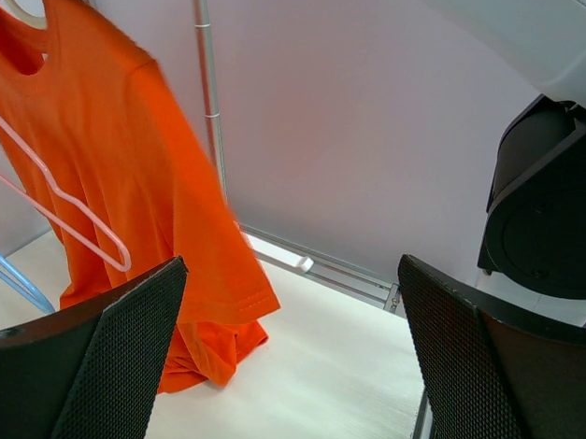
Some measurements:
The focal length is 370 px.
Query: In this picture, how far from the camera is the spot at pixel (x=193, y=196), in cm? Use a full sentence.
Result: The distance from the camera to the spot at pixel (x=193, y=196) is 24.1 centimetres.
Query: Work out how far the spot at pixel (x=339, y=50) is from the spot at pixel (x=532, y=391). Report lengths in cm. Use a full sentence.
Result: The 3D distance between the spot at pixel (x=339, y=50) and the spot at pixel (x=532, y=391) comes to 51.1 centimetres.
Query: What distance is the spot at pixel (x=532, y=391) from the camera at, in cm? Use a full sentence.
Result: From the lens, the spot at pixel (x=532, y=391) is about 6.6 centimetres away.
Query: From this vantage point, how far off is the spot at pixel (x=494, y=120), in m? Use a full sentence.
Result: The camera sees the spot at pixel (x=494, y=120) at a depth of 0.456 metres.
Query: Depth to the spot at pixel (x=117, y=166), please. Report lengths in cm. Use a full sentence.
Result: The depth of the spot at pixel (x=117, y=166) is 28.7 centimetres.
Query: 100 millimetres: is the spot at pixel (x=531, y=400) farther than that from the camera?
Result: no
